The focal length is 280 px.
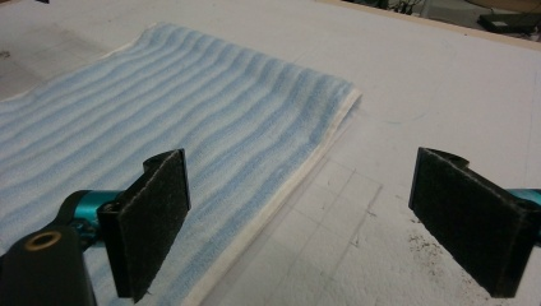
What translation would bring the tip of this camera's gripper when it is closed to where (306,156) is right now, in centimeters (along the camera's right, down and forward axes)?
(1.8, -0.4, 8.7)

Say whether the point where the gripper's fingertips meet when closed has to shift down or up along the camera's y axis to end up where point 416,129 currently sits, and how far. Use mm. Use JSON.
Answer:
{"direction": "up", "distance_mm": 25}

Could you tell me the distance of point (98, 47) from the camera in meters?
0.321

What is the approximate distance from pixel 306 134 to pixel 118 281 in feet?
0.549

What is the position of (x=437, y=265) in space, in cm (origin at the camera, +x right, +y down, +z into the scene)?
(8.8, 6.0, 14.5)

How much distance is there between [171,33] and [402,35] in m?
0.272

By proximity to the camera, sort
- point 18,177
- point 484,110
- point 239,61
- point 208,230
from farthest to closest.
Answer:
point 239,61, point 484,110, point 18,177, point 208,230

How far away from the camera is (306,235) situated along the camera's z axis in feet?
0.522

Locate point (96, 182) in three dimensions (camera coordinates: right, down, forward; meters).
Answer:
(-0.118, 0.021, 0.187)

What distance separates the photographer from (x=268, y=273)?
5.71 inches

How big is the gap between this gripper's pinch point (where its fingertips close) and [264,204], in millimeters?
68

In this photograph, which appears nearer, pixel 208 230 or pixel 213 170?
pixel 208 230

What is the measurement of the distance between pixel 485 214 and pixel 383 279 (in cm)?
9.0

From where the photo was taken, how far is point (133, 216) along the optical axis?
69 millimetres

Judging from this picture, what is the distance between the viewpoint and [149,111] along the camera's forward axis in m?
0.236

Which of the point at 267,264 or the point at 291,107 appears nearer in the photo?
the point at 267,264

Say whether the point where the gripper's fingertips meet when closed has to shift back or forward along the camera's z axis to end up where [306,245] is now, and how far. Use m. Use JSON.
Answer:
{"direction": "forward", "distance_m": 0.043}

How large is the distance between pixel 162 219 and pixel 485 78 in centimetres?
30.8

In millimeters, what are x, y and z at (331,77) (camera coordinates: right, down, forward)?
(54, -67, 244)

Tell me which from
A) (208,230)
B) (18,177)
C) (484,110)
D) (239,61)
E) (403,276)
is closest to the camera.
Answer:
(403,276)

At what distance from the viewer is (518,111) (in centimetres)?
22.6

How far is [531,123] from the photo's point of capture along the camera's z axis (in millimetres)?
216

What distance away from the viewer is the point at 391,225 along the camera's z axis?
6.36 inches

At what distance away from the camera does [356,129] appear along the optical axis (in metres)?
0.217

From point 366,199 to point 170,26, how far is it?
0.311m

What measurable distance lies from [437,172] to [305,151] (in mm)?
121

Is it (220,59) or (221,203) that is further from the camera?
(220,59)
